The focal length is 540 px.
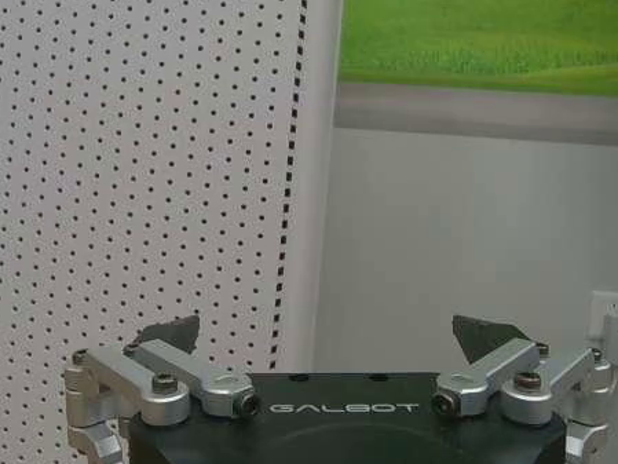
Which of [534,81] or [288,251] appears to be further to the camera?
[534,81]

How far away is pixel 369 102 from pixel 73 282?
2.126 ft

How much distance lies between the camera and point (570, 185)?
3.115 feet

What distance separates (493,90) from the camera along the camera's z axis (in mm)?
951

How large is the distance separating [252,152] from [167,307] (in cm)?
15.6

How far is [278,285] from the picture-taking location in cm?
48.0

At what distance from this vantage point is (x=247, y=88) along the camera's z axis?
462 mm

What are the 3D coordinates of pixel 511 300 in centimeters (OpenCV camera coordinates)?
(35.8, 12.1, 97.3)

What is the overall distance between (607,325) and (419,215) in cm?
36.7

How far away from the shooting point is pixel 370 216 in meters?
0.99

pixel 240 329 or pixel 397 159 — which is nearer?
pixel 240 329

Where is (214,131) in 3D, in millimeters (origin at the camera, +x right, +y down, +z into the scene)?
(-83, -88, 469)

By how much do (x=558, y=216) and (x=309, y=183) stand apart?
0.64 meters

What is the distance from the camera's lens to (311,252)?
0.49 meters

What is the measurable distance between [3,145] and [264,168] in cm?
24.1

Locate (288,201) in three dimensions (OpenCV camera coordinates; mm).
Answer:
(-18, -26, 471)

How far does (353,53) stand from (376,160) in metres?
0.20

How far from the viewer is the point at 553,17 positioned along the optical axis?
0.93 meters

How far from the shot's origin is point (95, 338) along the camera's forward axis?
48.5 cm

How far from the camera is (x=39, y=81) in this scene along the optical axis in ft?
1.56

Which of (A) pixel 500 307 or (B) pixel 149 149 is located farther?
(A) pixel 500 307
